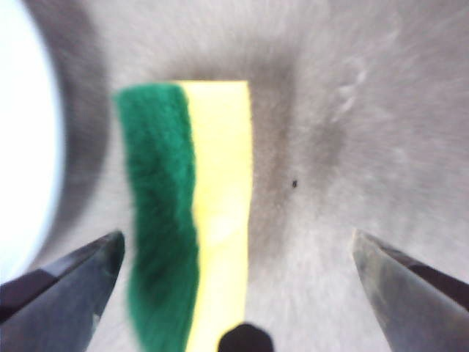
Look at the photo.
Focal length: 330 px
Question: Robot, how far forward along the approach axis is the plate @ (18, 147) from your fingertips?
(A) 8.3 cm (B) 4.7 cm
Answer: B

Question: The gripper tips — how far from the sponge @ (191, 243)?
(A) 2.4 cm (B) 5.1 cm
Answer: A

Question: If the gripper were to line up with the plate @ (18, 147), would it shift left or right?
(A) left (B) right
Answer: A

